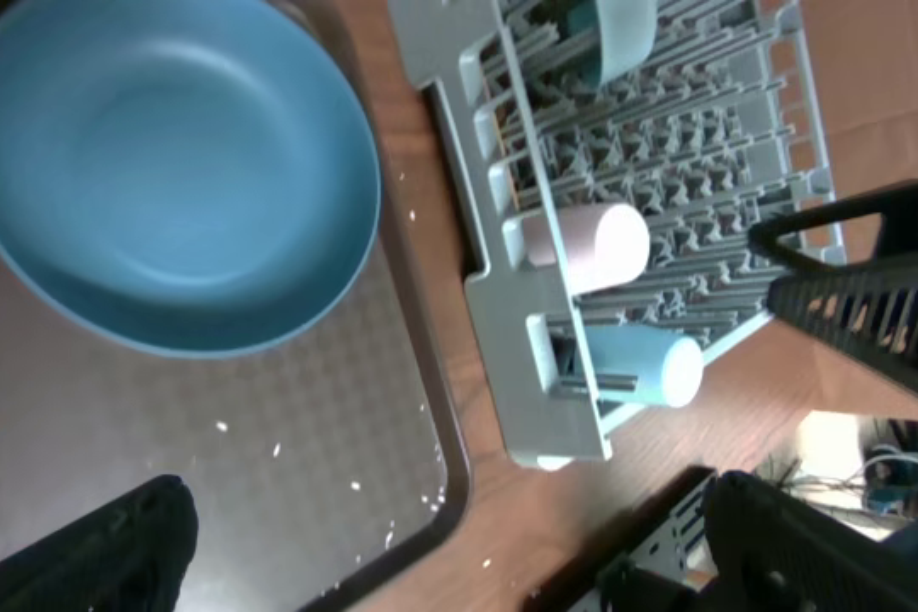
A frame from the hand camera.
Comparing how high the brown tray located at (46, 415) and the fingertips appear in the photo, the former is higher.
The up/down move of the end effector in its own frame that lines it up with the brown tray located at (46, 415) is 0.10 meters down.
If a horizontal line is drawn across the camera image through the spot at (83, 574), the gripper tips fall above it.
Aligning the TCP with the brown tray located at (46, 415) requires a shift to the left.
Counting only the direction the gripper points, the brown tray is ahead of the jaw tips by 0.16 meters.
